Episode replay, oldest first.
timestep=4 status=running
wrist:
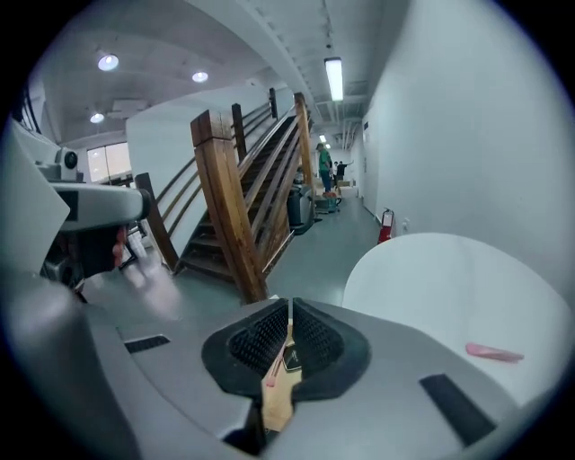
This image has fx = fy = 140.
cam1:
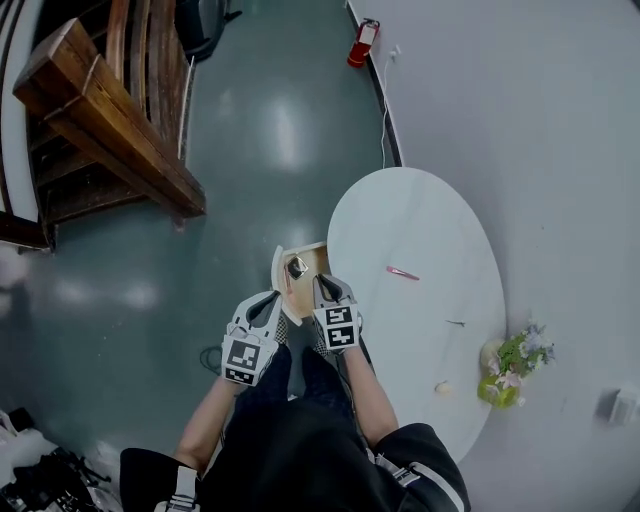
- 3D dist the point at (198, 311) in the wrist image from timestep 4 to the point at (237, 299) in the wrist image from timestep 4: 400 millimetres
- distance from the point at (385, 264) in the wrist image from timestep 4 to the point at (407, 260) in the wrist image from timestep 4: 54 millimetres
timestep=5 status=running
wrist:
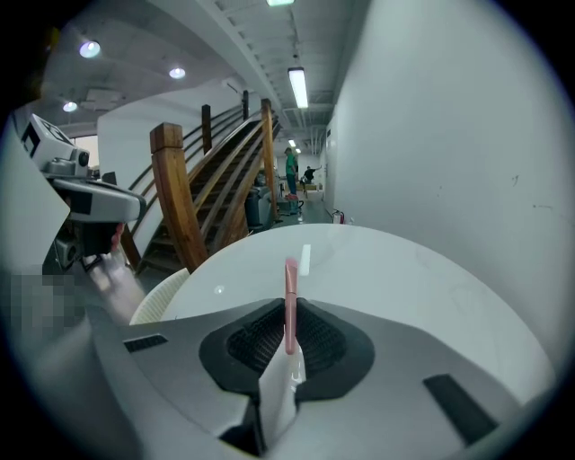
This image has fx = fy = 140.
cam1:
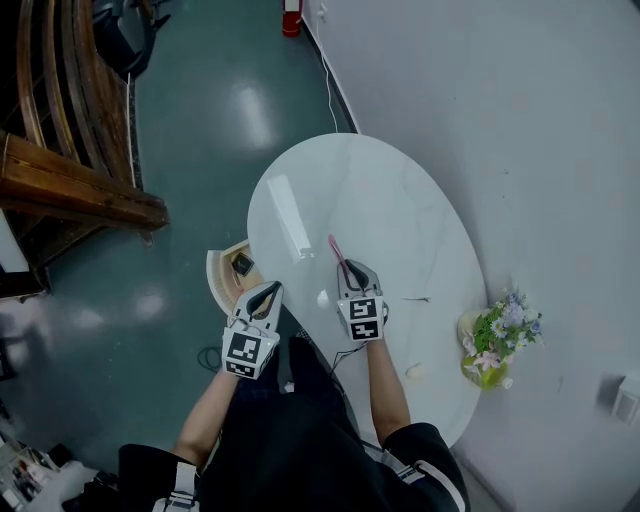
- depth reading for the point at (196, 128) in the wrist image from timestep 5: 2106 millimetres
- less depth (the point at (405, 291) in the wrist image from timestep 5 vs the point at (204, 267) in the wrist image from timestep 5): The point at (405, 291) in the wrist image from timestep 5
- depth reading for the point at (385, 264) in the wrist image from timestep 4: 233 millimetres
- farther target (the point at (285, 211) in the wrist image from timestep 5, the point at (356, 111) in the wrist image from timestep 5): The point at (285, 211) in the wrist image from timestep 5
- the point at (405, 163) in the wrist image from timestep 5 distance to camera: 476 millimetres
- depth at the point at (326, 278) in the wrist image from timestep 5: 223 millimetres
